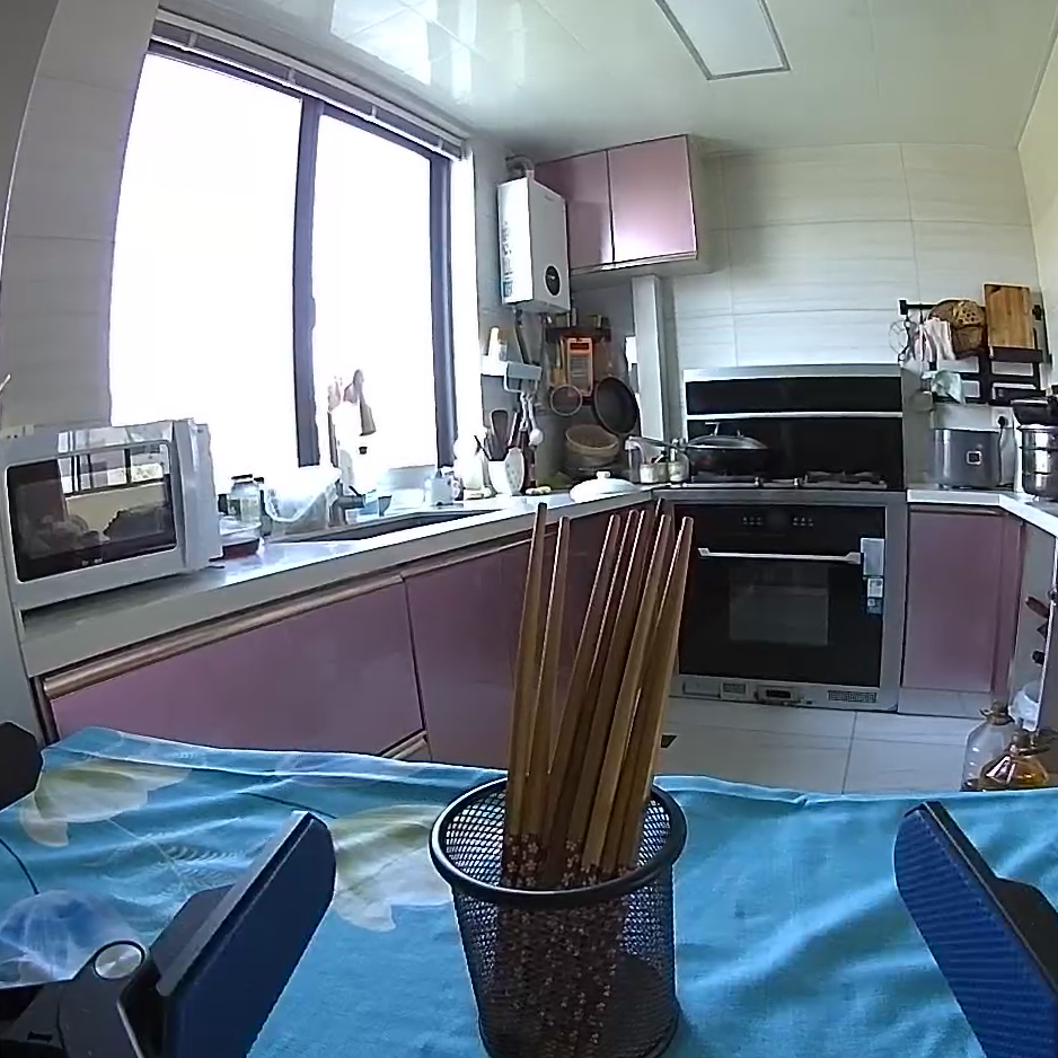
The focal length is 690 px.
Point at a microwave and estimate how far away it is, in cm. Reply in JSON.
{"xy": [102, 509], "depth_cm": 82.4}
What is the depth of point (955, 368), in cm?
238.9
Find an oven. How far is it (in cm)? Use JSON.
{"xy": [798, 580], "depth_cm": 237.0}
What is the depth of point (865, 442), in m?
2.507
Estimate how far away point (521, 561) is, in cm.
169.0
